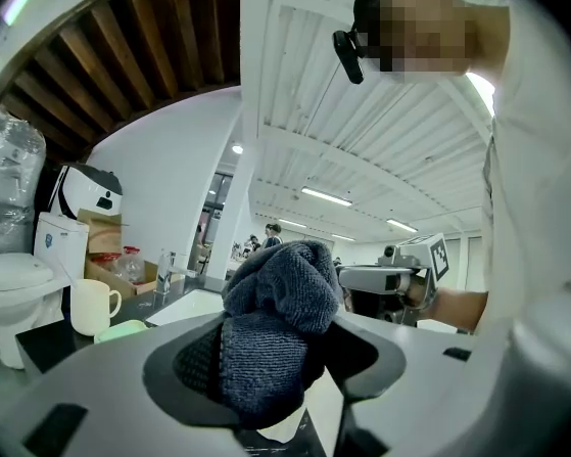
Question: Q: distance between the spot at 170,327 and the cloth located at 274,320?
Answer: Approx. 0.058 m.

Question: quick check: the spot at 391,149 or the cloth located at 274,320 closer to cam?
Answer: The cloth located at 274,320.

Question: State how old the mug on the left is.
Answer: Can't tell from the photo.

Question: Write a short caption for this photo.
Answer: A gripper holds a bunched-up textile in a bright indoor workspace with a person standing close by.

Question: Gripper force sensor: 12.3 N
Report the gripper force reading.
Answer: The gripper force reading is 12.3 N.

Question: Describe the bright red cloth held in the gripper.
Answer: The cloth in the gripper is dark blue, not red, and it looks bunched up.

